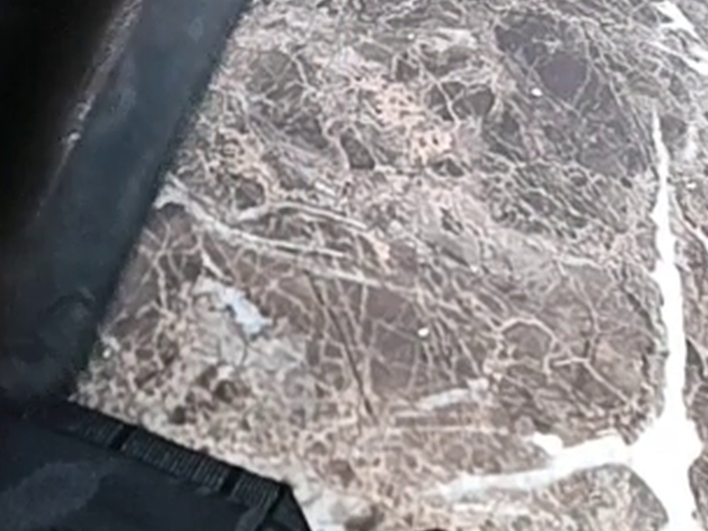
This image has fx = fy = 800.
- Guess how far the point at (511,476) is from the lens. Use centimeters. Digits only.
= 12.9
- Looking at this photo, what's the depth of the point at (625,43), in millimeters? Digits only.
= 222
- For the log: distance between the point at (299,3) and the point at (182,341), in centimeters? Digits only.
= 11.4
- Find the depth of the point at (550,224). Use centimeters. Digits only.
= 16.8
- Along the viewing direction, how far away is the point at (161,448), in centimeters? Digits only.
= 12.0
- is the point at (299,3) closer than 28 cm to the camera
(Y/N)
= Y
